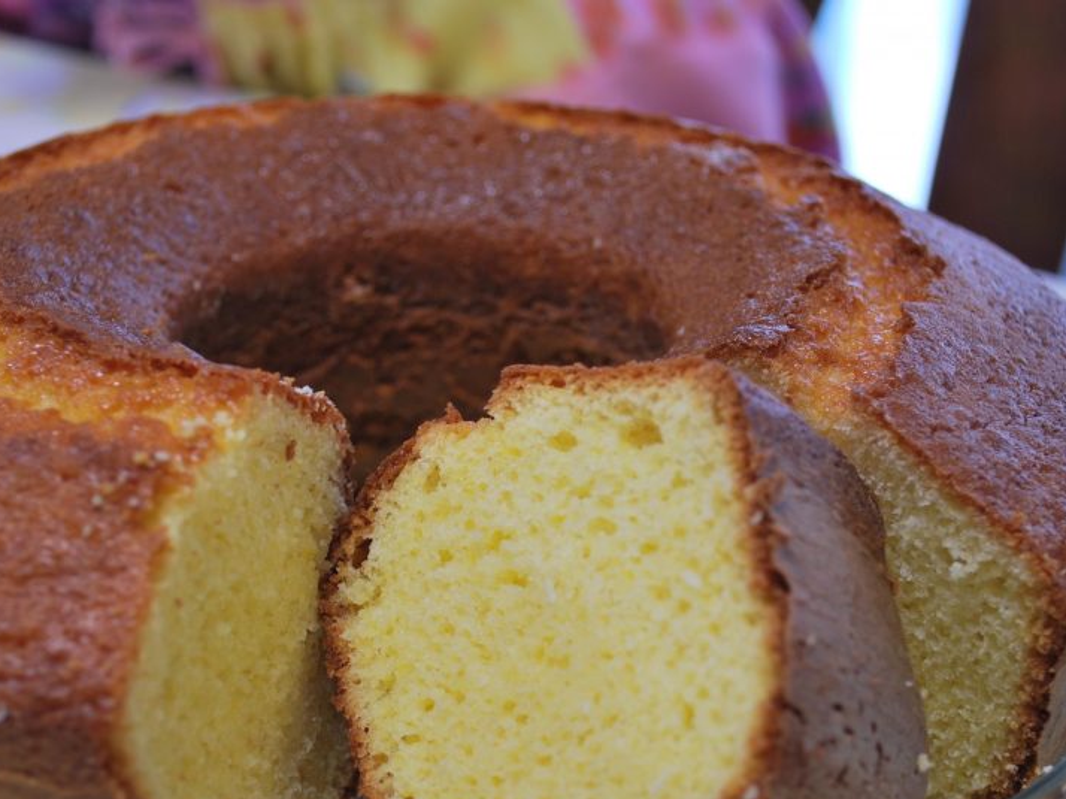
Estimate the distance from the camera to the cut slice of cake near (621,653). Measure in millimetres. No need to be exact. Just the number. 333
